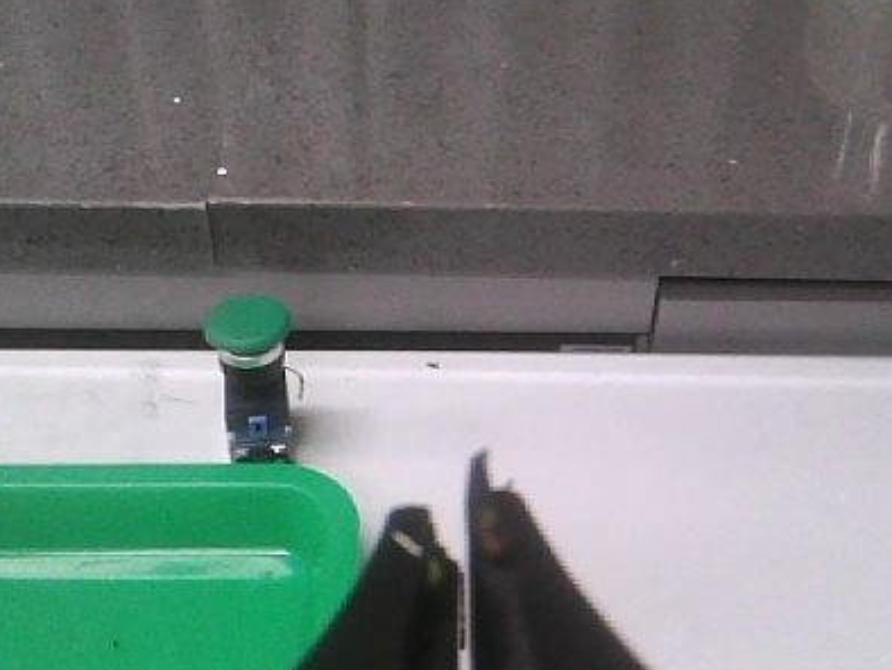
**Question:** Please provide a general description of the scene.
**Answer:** The dark jaws of a gripper extend over a white surface from the bottom of the view. To their left is a green tray with rounded corners, and just behind it stands a push button with a green cap and a dark body. A grey, speckled surface fills the upper part of the photo.

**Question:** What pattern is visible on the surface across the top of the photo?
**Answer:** The surface has a fine, speckled pattern with a few scattered white spots.

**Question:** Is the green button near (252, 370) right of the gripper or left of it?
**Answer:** left

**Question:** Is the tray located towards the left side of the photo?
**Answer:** Yes, the tray is in the lower left part of the photo.

